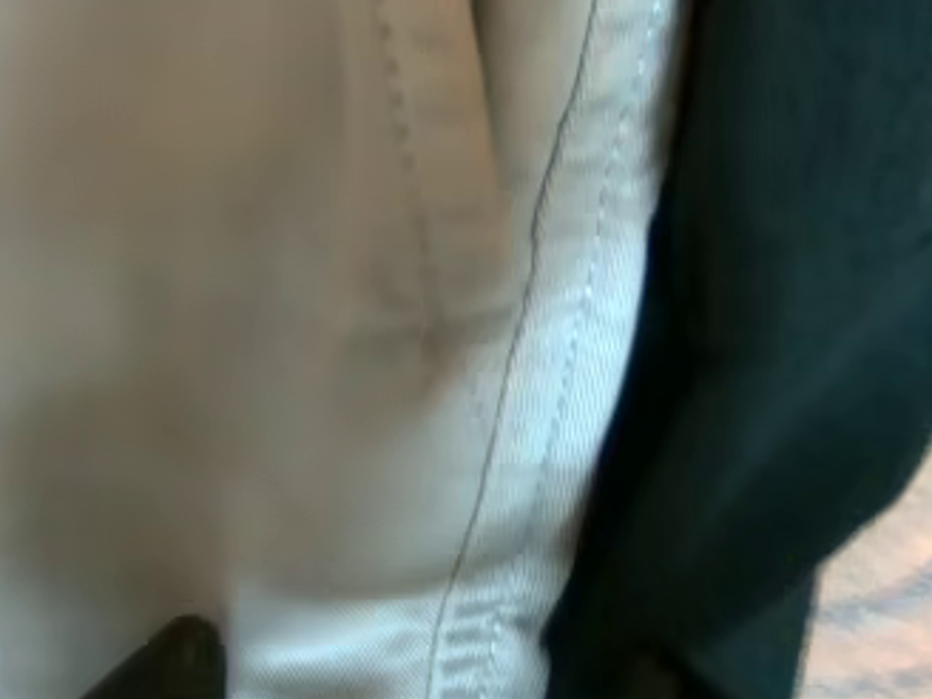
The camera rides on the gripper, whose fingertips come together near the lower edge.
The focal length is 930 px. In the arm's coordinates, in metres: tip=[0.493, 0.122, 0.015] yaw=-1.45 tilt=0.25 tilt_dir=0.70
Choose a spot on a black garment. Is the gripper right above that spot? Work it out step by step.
Black garment: at (853, 200)
Spot straight below the gripper: (427, 624)
Offset right in the picture ≈ 0.042 m
Offset up in the picture ≈ 0.047 m
Picture right, in the arm's axes = (cos(yaw), sin(yaw)) = (cos(-1.45), sin(-1.45)) = (0.121, -0.993)
Picture up, in the arm's axes = (-sin(yaw), cos(yaw)) = (0.993, 0.121)
Move = offset right · picture right + offset up · picture up = 0.042 · (0.121, -0.993) + 0.047 · (0.993, 0.121) = (0.052, -0.036) m
Goal = tip + move = (0.493, 0.122) + (0.052, -0.036) = (0.545, 0.086) m
Distance to move = √(0.052² + (-0.036)²) = 0.063 m
Lined up (within 0.02 m)? 0.063 ≥ 0.02, so no
